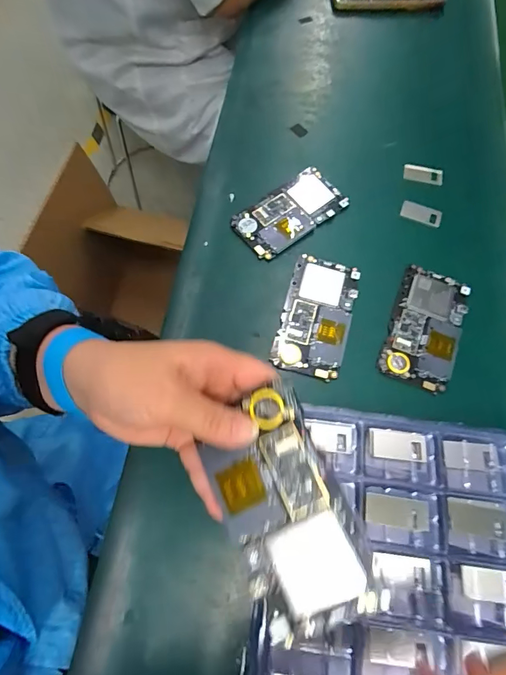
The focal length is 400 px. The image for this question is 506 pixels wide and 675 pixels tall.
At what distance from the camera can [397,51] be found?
0.56 meters

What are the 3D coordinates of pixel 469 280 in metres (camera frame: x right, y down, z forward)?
(0.222, -0.059, 0.423)

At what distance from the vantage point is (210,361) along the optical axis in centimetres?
23.3

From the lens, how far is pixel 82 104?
1306 mm

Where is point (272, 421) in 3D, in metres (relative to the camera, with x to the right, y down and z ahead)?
(0.011, 0.049, 0.235)

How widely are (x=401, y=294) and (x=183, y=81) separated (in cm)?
60.1

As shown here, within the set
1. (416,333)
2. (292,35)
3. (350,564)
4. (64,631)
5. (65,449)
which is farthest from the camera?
(292,35)

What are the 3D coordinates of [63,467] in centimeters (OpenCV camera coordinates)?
(-20.3, 13.9, 43.0)

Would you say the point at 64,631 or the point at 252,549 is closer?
the point at 252,549

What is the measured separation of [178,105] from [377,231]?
507 mm

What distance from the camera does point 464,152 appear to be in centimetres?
48.8

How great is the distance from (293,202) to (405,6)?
40.2 centimetres

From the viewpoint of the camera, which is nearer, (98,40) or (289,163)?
(289,163)

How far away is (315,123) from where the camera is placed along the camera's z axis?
1.691 feet

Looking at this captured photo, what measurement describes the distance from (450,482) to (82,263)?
721 millimetres

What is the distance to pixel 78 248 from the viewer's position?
2.482ft

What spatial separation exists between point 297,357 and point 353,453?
0.10 metres

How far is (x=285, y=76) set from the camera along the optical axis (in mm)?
540

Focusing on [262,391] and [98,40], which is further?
[98,40]

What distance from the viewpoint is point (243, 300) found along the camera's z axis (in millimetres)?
415

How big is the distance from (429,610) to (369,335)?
0.22 m

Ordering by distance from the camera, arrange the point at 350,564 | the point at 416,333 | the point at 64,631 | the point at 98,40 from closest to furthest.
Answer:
1. the point at 350,564
2. the point at 64,631
3. the point at 416,333
4. the point at 98,40

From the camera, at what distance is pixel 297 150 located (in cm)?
49.6
